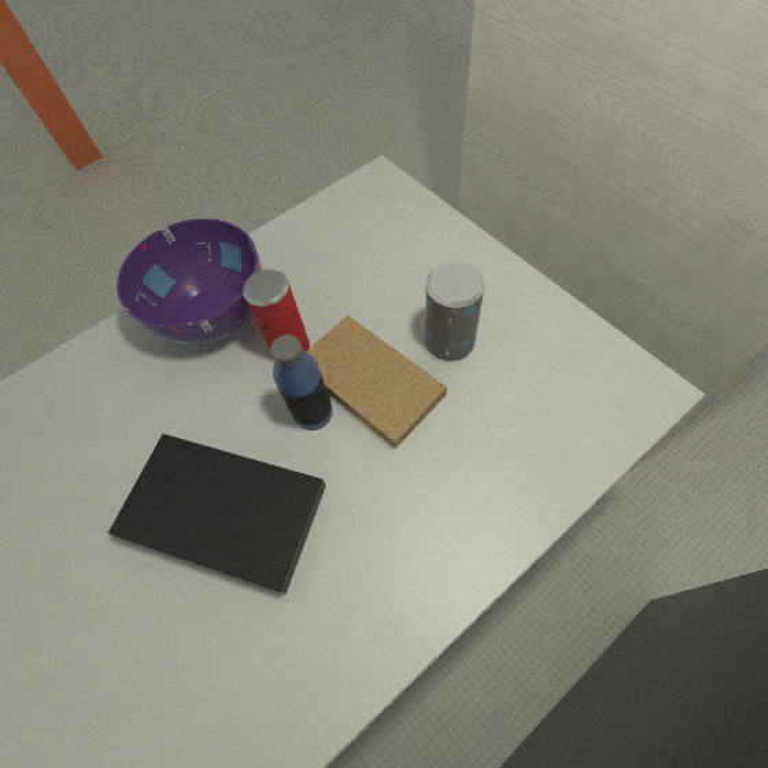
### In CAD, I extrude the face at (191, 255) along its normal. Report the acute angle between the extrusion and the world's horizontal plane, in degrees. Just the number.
27

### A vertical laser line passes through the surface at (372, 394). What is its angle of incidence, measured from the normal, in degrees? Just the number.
0

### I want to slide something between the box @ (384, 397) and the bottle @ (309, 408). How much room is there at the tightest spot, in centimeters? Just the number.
0.6

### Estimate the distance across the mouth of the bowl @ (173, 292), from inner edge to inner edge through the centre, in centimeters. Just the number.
17.3

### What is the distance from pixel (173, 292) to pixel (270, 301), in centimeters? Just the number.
24.2

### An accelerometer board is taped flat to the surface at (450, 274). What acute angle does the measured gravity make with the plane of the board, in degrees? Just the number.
90

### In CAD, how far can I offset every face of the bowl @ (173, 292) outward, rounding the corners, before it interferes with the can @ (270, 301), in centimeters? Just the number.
1.9

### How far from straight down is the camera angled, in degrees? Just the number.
29

